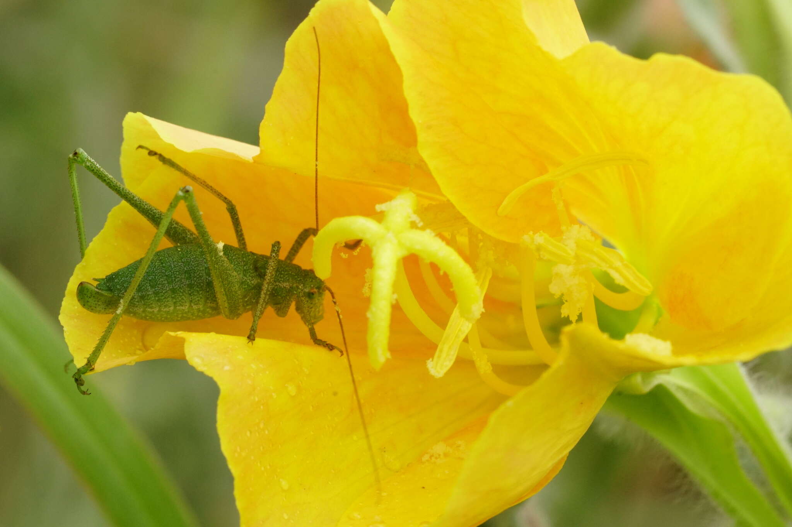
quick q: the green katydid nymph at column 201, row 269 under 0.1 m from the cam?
Yes
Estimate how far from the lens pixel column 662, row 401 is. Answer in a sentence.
From the lens, pixel column 662, row 401 is about 0.067 m away.
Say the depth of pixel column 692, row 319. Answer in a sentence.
Along the camera's viewing axis, pixel column 692, row 319 is 0.064 m out.
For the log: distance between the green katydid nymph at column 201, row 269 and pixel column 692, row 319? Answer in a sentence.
The vector from the green katydid nymph at column 201, row 269 to pixel column 692, row 319 has a length of 0.028 m.
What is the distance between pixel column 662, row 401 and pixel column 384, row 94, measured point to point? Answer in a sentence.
Going straight from pixel column 662, row 401 to pixel column 384, row 94 covers 0.022 m.
